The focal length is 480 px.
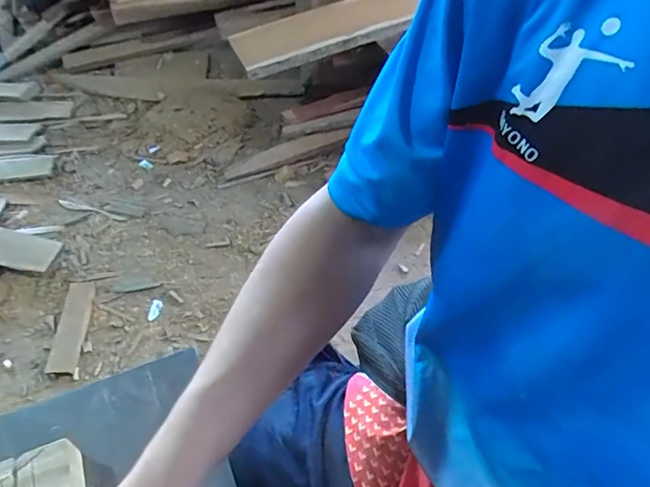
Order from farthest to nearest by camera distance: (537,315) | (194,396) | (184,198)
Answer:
(184,198) → (194,396) → (537,315)

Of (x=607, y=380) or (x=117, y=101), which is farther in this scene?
(x=117, y=101)

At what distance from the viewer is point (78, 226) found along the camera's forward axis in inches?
64.26

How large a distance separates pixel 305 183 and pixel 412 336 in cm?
140.8

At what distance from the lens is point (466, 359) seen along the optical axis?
0.351 meters

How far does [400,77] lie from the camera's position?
12.04 inches

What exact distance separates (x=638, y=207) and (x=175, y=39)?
92.64 inches

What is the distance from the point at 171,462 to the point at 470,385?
0.213 metres

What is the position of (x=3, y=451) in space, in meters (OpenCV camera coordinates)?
(-0.291, 0.189, 0.429)

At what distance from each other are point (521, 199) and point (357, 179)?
132 mm

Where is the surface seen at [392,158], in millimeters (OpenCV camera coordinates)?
(44, -56, 322)

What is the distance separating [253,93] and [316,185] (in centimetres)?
59.8

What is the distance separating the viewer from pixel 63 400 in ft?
1.501

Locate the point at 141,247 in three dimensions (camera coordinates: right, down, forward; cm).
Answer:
(-61.8, 1.2, 161.1)

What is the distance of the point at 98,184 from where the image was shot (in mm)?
1808

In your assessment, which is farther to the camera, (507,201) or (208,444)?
(208,444)

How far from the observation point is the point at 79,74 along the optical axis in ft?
7.426

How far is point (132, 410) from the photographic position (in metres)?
0.453

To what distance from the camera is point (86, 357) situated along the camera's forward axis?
135.7cm

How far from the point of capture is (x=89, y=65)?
7.535 ft

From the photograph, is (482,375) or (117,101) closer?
(482,375)

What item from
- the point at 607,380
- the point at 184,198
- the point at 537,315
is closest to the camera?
the point at 607,380

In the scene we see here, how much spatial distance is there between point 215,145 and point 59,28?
1.037 m
